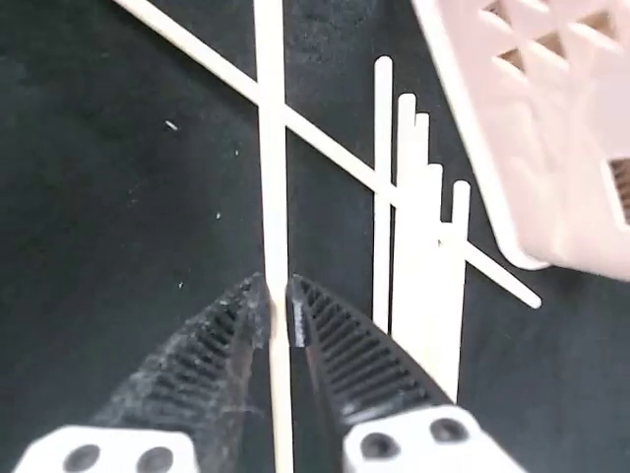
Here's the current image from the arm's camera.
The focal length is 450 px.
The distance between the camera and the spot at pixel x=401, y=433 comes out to 3.0in.
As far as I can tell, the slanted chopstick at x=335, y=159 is 6.3in from the camera.
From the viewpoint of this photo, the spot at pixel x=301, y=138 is 6.3in away.
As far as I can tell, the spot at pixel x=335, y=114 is 6.4in from the camera.
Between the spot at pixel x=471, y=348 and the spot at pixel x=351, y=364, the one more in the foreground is the spot at pixel x=351, y=364.
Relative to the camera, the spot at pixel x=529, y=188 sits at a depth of 6.4in.
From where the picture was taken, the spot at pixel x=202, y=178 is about 6.0in away.
